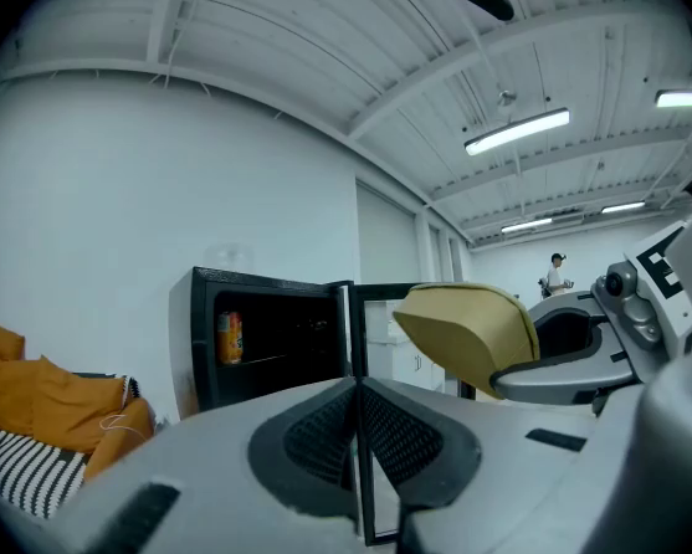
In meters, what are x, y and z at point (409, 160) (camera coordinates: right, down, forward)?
(0.844, -1.603, 2.268)

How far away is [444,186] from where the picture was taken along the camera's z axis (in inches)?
108.91

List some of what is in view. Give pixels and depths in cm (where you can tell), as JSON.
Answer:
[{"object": "orange can", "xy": [227, 337], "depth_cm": 35.0}, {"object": "container", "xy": [468, 332]}]

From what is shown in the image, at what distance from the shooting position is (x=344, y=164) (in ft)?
6.20

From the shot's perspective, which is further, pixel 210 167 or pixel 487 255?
pixel 487 255

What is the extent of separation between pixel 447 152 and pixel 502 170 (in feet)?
3.16

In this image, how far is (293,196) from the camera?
136.8 centimetres

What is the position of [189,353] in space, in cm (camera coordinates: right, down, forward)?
(-22.9, 10.7, 21.6)

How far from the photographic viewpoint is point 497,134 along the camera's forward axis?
123.1cm

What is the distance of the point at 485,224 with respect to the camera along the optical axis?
3.44 meters

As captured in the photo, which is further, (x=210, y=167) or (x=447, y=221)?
(x=447, y=221)

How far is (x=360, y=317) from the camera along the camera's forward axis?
0.48 metres

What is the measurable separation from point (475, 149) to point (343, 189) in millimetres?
1474

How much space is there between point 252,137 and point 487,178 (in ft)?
10.02

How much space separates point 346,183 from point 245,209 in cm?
112.0

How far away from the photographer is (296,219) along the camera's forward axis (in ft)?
4.43

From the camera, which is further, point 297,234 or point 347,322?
point 297,234

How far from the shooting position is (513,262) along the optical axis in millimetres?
3643
